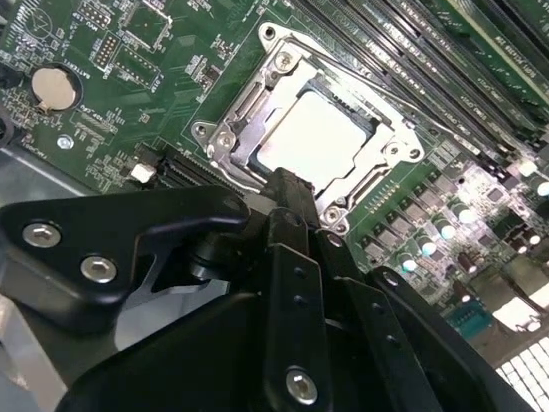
(1) Does the green motherboard at [173, 65] fall at a range of less than 39 cm from the camera? Yes or no?
Solution: Yes.
(2) What's the z-distance of point [207, 316] from the camera?
Solution: About 7.6 cm.
(3) Which is further off, point [90, 336] or point [332, 197]?
Solution: Point [332, 197].
(4) Would you say point [268, 255] is behind point [326, 152], depth-wise, from the camera's view? Yes or no?
Solution: No.
